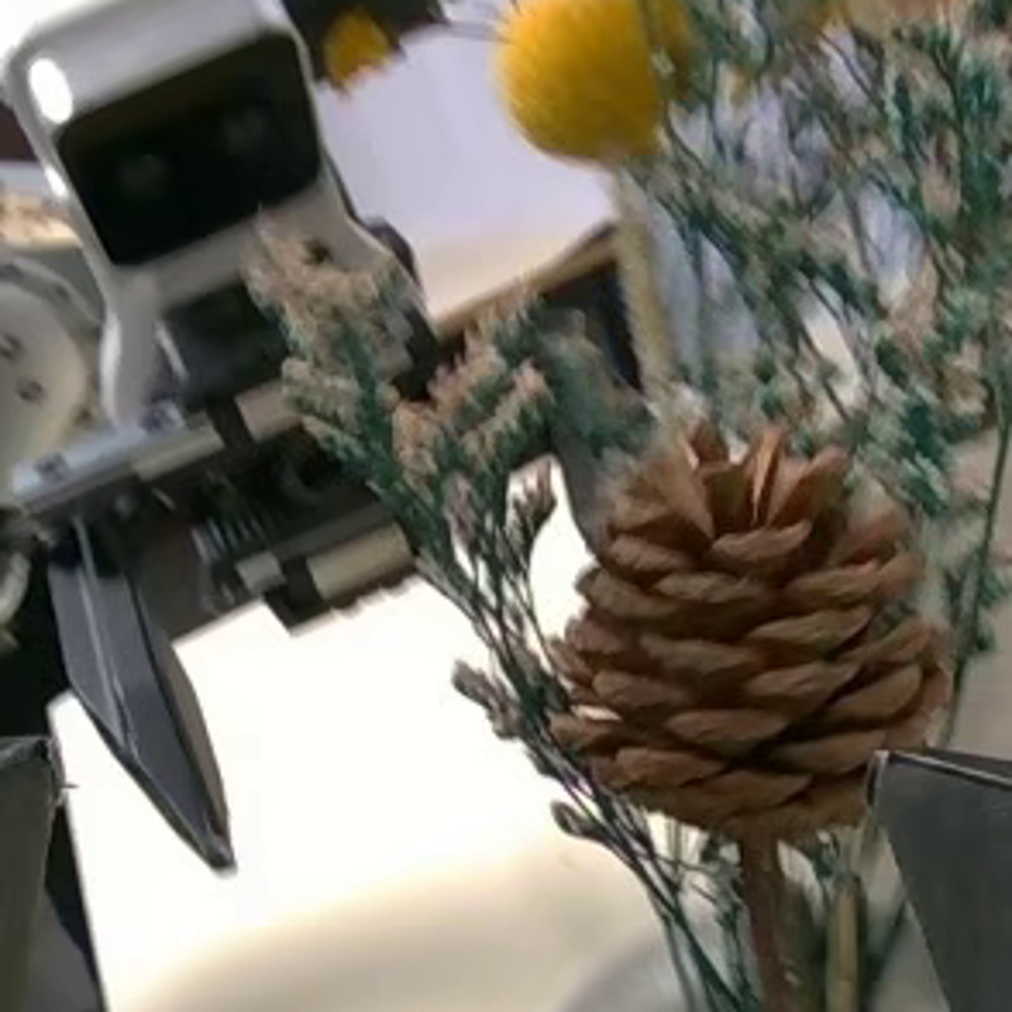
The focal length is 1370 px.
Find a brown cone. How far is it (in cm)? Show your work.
Pixel: (741, 652)
Edge pixels: (695, 825), (833, 451)
Size in pixels = √((833 − 695)² + (825 − 451)²) = 399 px
Real size ≈ 4.2 cm
Distance from the camera = focal length × real size ÷ size in pixels = 1370 × 4.2 ÷ 399 = 14.4 cm
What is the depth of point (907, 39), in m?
0.179
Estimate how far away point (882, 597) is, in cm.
13.8
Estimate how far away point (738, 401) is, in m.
0.200
